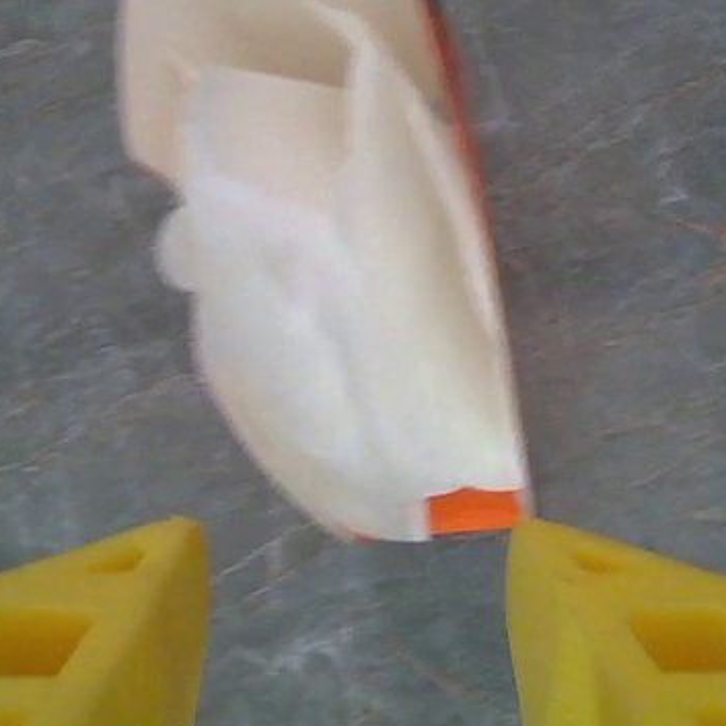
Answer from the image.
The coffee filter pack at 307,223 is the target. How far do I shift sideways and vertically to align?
1.0 cm to the left, 1.2 cm up
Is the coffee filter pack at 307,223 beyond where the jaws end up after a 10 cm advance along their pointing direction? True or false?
false
